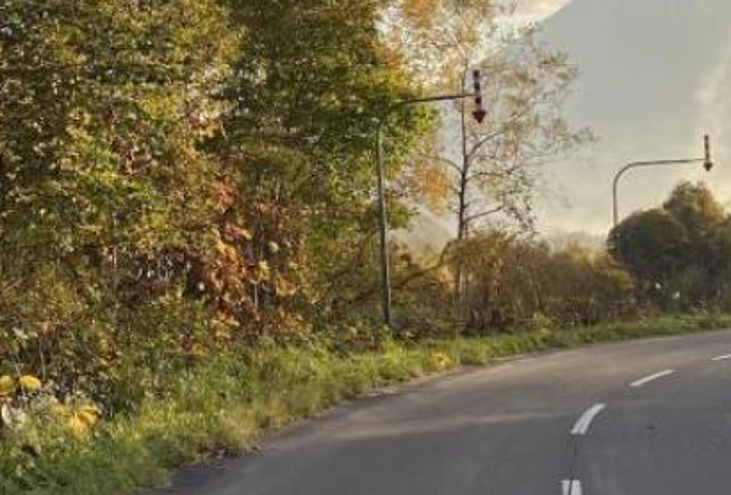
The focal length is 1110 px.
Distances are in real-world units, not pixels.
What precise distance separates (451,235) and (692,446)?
2020 centimetres

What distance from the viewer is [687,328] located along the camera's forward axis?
1438 inches

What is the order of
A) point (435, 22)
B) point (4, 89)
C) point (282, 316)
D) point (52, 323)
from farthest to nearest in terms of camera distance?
point (435, 22)
point (282, 316)
point (52, 323)
point (4, 89)

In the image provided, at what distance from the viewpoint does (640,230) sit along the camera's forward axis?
5352cm

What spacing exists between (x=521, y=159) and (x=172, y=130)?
74.6 feet

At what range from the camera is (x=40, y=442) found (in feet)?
34.3

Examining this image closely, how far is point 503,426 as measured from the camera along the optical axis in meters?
14.4

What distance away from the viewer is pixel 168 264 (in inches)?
696

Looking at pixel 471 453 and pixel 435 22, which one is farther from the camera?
pixel 435 22

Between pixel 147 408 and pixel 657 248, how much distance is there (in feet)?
139

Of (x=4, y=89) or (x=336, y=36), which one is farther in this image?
(x=336, y=36)

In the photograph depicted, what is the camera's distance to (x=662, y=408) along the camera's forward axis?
1634 centimetres

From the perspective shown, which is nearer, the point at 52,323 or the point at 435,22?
the point at 52,323

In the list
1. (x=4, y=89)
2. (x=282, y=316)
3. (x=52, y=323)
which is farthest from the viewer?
(x=282, y=316)

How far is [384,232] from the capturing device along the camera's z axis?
23.1m

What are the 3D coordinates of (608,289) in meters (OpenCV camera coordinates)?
(7.83, 1.31, 36.99)

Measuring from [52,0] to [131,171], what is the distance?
3.07 metres

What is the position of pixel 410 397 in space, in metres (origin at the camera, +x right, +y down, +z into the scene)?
(0.70, 2.38, 17.98)

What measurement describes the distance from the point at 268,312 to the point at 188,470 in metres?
9.59

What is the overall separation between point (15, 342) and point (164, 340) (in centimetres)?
306

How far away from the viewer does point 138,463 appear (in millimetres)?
10546

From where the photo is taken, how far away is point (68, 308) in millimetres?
13762

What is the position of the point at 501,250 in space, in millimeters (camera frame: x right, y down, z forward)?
(3726, 46, 31092)
